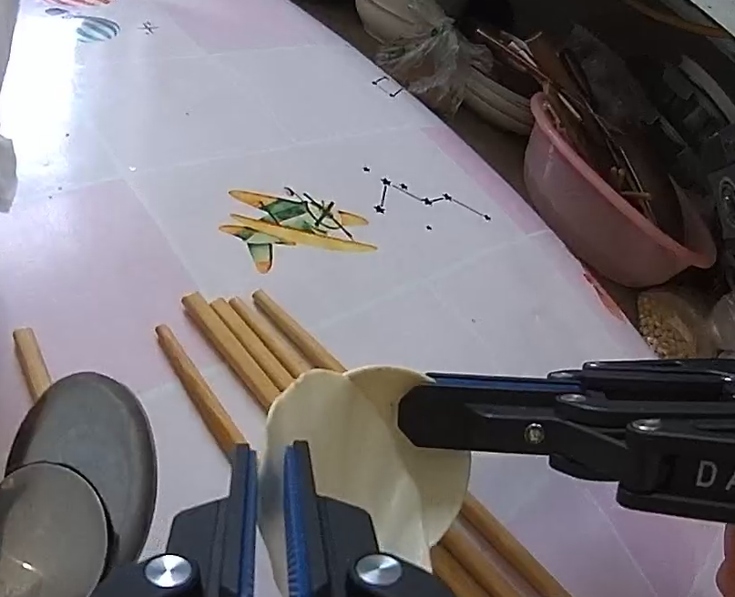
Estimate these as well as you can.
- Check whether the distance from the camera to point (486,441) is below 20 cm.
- yes
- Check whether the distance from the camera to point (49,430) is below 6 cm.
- no
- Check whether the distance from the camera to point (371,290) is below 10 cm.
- no
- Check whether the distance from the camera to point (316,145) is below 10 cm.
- no
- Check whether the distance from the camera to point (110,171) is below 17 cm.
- no
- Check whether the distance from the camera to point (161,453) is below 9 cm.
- no
